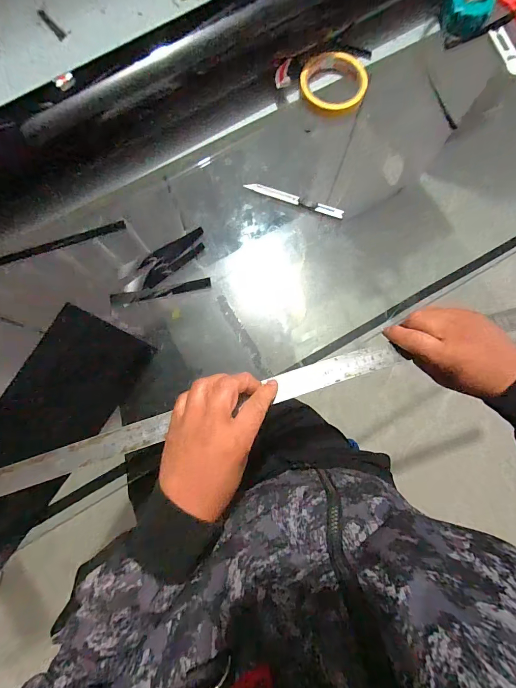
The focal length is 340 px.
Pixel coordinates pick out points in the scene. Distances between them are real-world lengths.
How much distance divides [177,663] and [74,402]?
301 millimetres

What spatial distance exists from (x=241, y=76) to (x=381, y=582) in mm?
590

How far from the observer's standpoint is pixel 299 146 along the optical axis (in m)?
0.49

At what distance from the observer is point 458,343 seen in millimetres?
360

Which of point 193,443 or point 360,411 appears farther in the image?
point 360,411

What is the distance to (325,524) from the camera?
31.6 centimetres

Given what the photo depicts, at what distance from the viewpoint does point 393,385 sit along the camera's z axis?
3.663ft

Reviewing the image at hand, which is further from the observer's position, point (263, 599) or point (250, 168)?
point (250, 168)

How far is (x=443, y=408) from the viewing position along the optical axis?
109.1 cm

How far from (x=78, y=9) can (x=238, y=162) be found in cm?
34.6

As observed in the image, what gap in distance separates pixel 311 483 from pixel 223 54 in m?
0.55

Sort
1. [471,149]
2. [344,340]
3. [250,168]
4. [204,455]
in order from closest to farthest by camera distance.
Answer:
[204,455] → [344,340] → [250,168] → [471,149]

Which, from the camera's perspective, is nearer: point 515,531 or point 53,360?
point 53,360

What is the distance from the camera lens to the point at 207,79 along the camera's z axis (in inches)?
18.11

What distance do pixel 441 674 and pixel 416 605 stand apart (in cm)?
3.6

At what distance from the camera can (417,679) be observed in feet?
0.57

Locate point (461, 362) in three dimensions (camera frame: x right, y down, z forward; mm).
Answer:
(212, 19, 355)

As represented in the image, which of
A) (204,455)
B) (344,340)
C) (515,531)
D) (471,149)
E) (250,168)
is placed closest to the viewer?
(204,455)

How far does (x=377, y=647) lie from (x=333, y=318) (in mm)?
1112

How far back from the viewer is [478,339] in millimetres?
367

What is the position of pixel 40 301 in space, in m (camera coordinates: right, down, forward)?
(-0.432, -0.085, 0.676)

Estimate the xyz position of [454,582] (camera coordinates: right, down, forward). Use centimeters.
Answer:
(13.4, 16.3, 23.2)

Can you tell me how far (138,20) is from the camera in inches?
20.57
